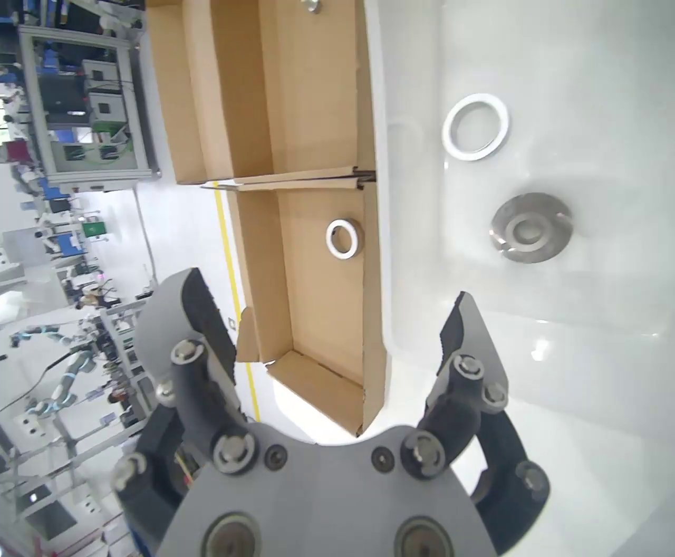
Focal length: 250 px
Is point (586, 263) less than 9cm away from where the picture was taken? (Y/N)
N
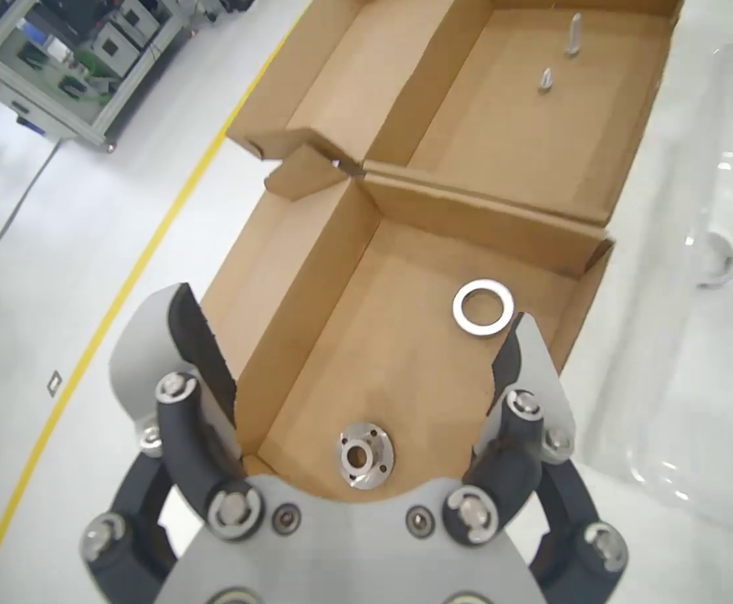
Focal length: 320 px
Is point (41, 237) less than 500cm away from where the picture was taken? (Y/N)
Y
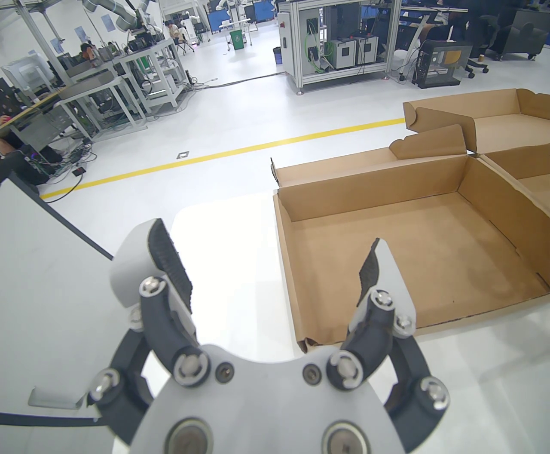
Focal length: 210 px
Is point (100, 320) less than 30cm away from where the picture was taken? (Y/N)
N
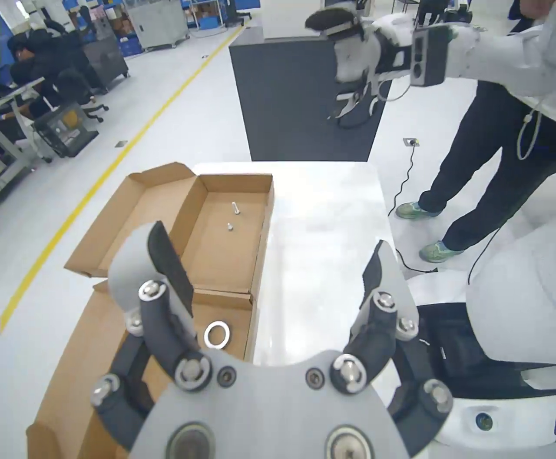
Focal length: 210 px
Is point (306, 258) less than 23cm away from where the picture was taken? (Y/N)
N
